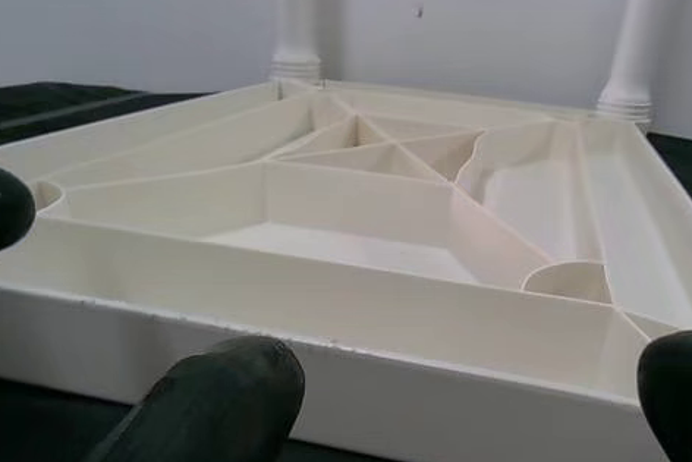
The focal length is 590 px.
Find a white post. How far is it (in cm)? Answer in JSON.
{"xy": [295, 52], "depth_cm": 57.8}
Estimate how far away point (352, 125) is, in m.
0.46
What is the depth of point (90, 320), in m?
0.17
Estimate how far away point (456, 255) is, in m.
0.29
